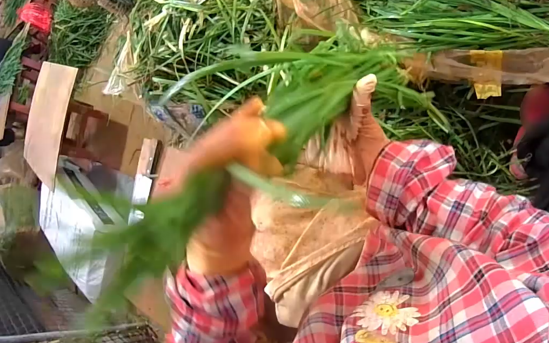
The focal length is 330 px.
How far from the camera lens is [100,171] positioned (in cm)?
142.8

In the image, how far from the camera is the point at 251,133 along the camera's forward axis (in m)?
0.21

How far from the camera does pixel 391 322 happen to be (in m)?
0.25

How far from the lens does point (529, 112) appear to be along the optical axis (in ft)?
1.83

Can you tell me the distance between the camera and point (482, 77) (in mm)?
466

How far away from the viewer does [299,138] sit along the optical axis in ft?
0.87

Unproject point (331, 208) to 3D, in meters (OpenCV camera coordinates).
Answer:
(0.081, 0.055, 0.482)

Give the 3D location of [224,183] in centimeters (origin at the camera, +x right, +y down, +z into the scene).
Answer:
(-3.3, 0.8, 21.9)

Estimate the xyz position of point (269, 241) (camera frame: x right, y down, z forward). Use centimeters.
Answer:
(-0.9, 9.8, 46.1)

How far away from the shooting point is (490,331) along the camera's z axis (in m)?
0.17

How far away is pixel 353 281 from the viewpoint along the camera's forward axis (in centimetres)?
33.3

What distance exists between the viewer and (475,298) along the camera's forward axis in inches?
7.89
